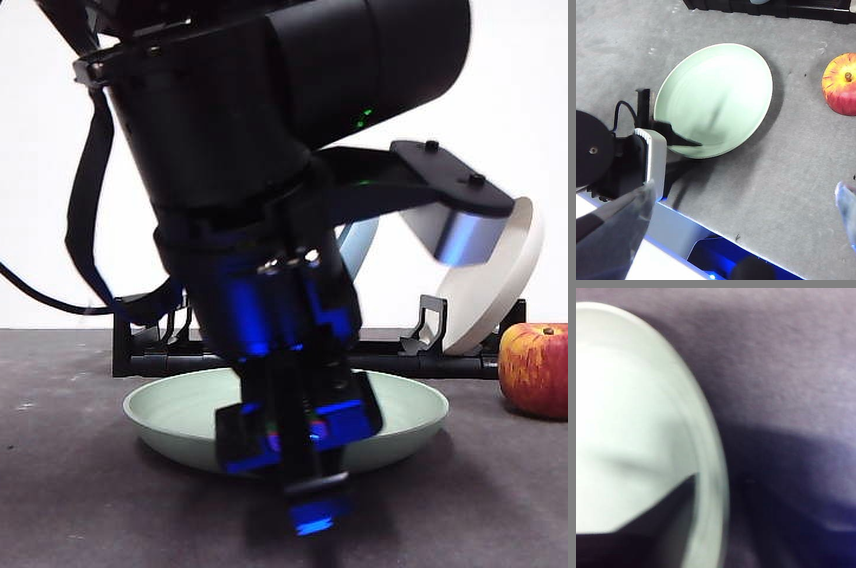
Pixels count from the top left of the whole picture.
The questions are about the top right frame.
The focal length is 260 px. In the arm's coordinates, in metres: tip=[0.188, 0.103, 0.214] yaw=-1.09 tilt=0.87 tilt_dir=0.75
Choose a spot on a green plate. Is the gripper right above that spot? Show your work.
Green plate: at (726, 88)
Where the gripper would land: (797, 236)
Gap right in the picture ≈ -0.099 m
Gap up in the picture ≈ 0.230 m
Picture right, in the arm's axes = (cos(yaw), sin(yaw)) = (cos(-1.09), sin(-1.09)) = (0.462, -0.887)
Picture up, in the arm's axes = (-sin(yaw), cos(yaw)) = (0.887, 0.462)
Move = gap right × picture right + gap up × picture up = -0.099 × (0.462, -0.887) + 0.230 × (0.887, 0.462) = (0.158, 0.194) m
Goal = tip + move = (0.188, 0.103) + (0.158, 0.194) = (0.346, 0.297) m
Distance to move = √(0.158² + 0.194²) = 0.250 m
Lined up (within 0.02 m)? 0.250 ≥ 0.02, so no
